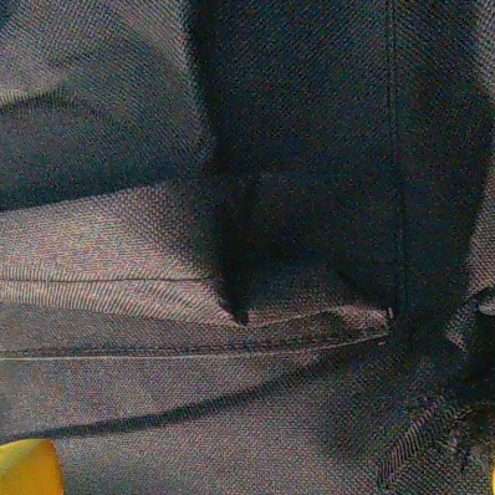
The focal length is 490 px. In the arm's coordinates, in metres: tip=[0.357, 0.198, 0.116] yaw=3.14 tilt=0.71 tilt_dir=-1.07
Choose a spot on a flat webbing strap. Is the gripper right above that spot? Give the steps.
Flat webbing strap: at (417, 443)
Spot straight below the gripper: (340, 429)
Offset right in the picture ≈ 0.021 m
Offset up in the picture ≈ -0.002 m
Picture right, in the arm's axes = (cos(yaw), sin(yaw)) = (cos(3.14), sin(3.14)) = (-1.000, 0.002)
Picture up, in the arm's axes = (-sin(yaw), cos(yaw)) = (-0.002, -1.000)
Move = offset right × picture right + offset up × picture up = 0.021 × (-1.000, 0.002) + (-0.002) × (-0.002, -1.000) = (-0.021, 0.002) m
Goal = tip + move = (0.357, 0.198) + (-0.021, 0.002) = (0.336, 0.200) m
Length of the move = √((-0.021)² + 0.002²) = 0.021 m
Lined up (within 0.02 m)? 0.021 ≥ 0.02, so no
